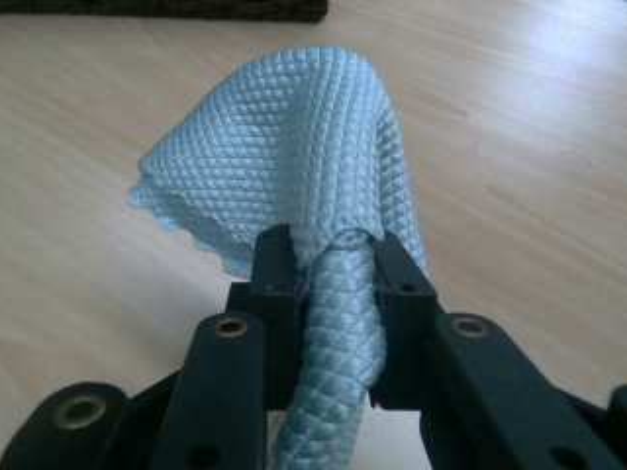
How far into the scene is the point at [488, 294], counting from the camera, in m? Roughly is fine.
0.23 metres
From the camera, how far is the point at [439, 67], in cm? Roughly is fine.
33 centimetres
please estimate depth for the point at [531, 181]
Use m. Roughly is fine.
0.28 metres
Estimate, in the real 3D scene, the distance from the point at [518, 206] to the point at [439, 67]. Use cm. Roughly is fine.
13 centimetres
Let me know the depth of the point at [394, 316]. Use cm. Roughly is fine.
8 centimetres
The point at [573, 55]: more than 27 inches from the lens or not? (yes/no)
No
